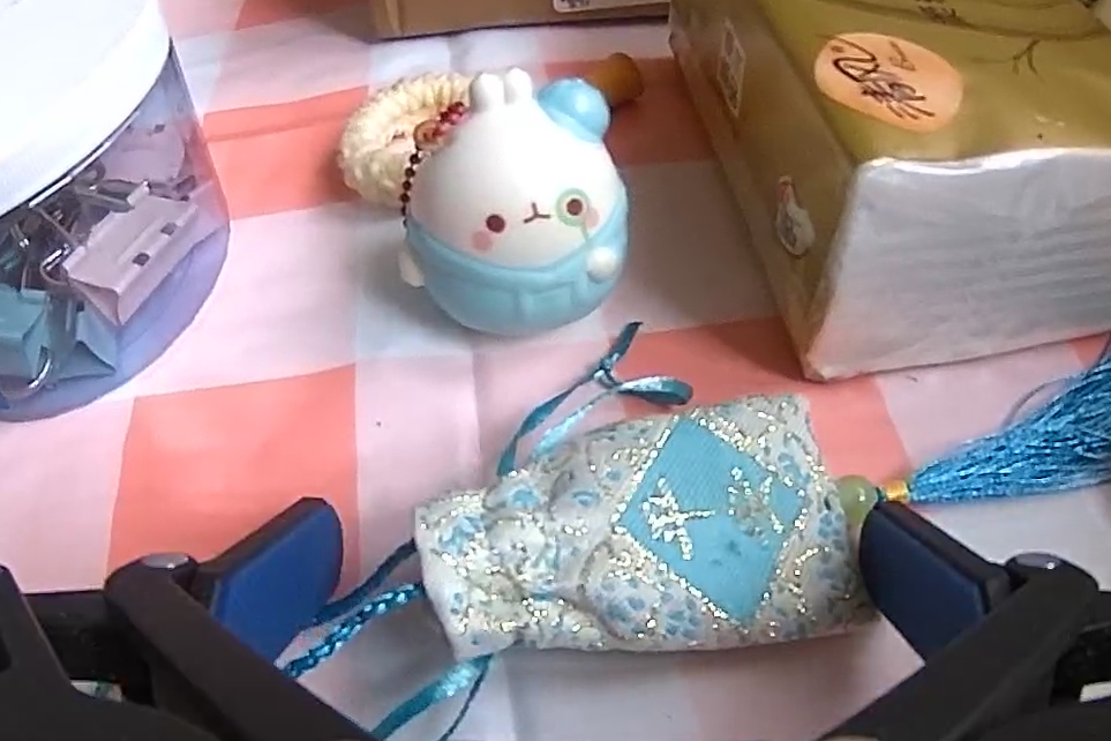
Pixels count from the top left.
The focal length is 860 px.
Using screen coordinates where y increases downward, is the dy needed to move a cursor from the rabbit squishy to the blue tassel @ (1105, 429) negative or positive?
=> positive
To list the blue tassel ahead of the rabbit squishy when naming things across the image from one edge to the other, which edge, left or right, do you begin at?
=> right
Placing cropped thumbnails of the rabbit squishy and the blue tassel side by side in their original left-to-right order, which would be at the right end, the rabbit squishy or the blue tassel?
=> the blue tassel
